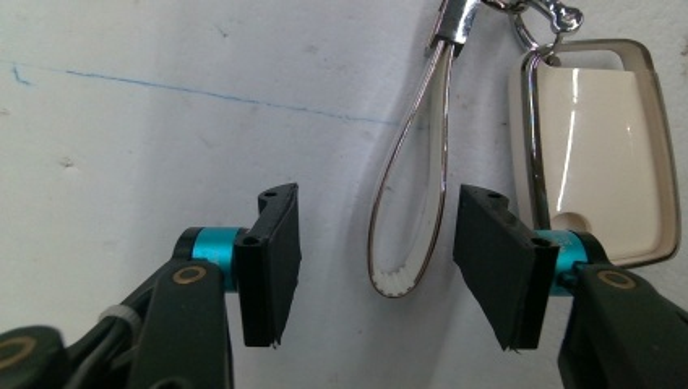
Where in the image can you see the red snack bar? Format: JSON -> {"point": null}
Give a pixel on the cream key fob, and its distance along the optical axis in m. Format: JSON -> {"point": [594, 154], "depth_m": 0.11}
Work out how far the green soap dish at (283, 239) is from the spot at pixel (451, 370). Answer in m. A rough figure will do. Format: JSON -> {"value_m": null}
